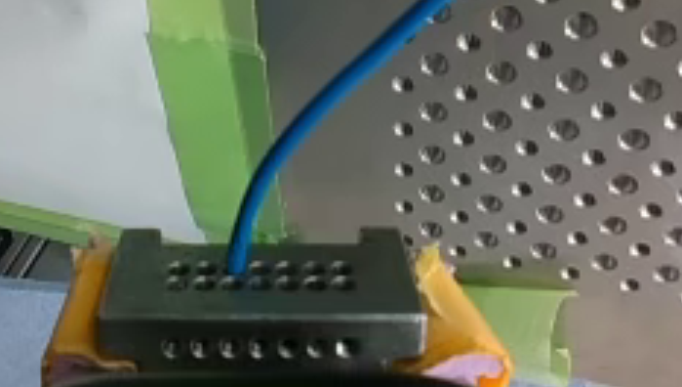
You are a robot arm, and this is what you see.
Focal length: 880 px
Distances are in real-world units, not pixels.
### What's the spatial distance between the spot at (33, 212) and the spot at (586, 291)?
26.2 cm

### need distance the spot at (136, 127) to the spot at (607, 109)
17.7 cm

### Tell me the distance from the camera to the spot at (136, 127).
35.0 cm

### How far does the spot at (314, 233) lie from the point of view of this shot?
37.0 cm

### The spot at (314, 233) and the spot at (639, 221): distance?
12.5 cm

